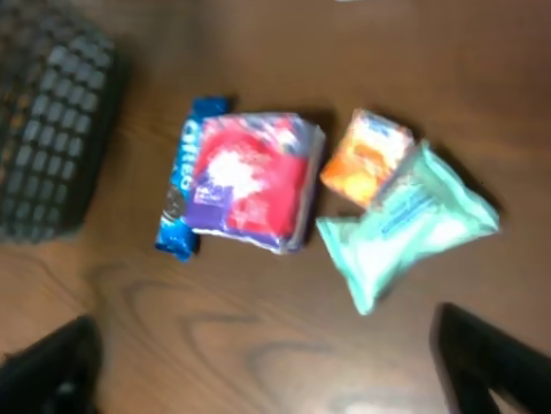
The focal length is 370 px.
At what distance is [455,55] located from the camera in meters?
0.33

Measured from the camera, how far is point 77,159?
0.54 meters

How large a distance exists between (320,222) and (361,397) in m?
0.15

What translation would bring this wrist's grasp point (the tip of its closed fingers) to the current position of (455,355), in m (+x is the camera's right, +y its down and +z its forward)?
(0.046, 0.000, -0.008)

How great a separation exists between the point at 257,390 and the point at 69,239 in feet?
1.33

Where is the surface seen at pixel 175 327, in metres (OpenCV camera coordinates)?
(-0.118, 0.141, 0.431)

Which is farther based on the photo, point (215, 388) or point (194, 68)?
point (194, 68)

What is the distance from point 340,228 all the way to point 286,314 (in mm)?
105

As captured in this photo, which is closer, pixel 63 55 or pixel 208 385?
pixel 208 385

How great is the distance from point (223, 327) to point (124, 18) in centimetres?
56.8

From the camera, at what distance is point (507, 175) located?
11.53 inches

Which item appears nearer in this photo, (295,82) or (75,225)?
(295,82)

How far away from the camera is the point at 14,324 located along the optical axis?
0.61 m

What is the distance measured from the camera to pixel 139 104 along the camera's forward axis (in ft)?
1.86

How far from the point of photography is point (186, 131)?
17.59 inches

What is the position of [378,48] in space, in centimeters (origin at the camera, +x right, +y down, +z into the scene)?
(10.2, -15.7, 37.3)

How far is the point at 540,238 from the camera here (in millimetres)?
274

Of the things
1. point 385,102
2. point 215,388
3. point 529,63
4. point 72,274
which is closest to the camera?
point 529,63

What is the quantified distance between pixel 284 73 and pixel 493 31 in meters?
0.20

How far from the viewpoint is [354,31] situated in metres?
0.39

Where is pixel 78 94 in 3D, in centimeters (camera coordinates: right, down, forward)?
(-28.5, -16.2, 52.1)

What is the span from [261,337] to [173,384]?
12.9 centimetres

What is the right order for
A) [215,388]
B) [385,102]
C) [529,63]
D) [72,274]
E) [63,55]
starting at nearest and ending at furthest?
[529,63] < [385,102] < [215,388] < [63,55] < [72,274]

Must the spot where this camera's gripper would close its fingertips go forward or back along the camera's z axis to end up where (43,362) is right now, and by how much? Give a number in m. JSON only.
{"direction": "back", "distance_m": 0.025}

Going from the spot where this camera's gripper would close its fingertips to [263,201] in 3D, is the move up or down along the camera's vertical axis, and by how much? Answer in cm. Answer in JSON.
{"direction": "up", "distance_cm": 3.9}

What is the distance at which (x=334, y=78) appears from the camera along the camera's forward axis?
15.44 inches

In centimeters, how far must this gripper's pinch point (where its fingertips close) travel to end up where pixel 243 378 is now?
31.0
